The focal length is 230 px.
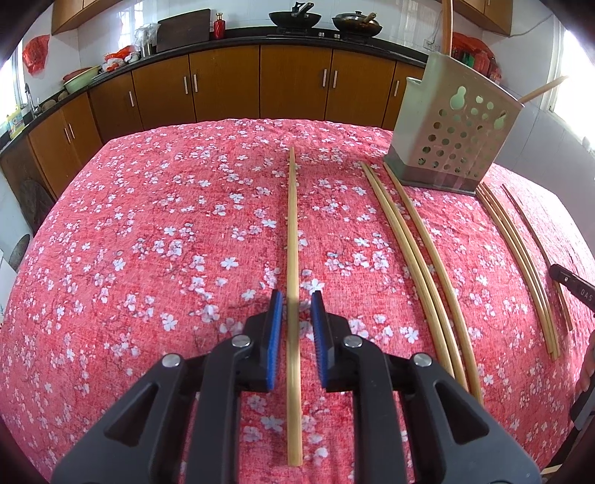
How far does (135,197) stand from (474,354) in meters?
0.31

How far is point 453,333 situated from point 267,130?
0.29 metres

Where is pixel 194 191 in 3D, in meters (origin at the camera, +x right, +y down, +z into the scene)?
(-0.091, -0.046, 0.185)

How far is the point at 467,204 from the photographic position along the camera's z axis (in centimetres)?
20.9

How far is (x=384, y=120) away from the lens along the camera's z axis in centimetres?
119.1

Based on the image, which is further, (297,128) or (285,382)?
(297,128)

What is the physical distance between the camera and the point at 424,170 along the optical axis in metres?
0.20

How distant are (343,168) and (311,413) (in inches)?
8.26

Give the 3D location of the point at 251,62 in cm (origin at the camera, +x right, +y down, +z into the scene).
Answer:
(-23.3, -92.0, 88.2)

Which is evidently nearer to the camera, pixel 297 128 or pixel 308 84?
pixel 297 128

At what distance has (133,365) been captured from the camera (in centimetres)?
9.2

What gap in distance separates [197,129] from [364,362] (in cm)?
32.2

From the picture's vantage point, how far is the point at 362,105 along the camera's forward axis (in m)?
1.12

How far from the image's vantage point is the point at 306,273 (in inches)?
5.55

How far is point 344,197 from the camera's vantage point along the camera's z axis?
190 millimetres

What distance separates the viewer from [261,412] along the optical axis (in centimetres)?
8.8

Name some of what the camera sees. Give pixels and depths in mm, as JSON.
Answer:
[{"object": "grey perforated utensil holder", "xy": [452, 138], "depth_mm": 165}, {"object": "bamboo chopstick", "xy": [293, 231], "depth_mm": 159}]

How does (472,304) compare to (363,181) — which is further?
(363,181)
